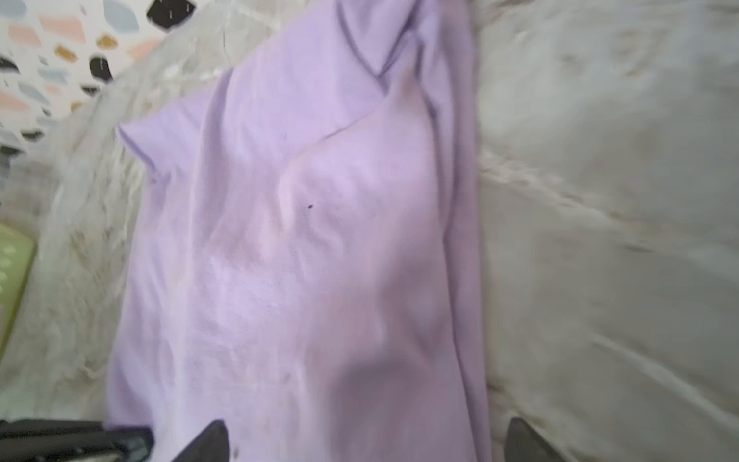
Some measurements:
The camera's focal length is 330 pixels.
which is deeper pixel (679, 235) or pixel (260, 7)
Pixel (260, 7).
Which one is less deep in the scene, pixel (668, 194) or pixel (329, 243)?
Pixel (668, 194).
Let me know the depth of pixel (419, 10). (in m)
About 0.158 m.
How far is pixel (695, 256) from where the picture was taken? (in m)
About 0.098 m.
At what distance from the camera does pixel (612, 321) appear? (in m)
About 0.104 m.
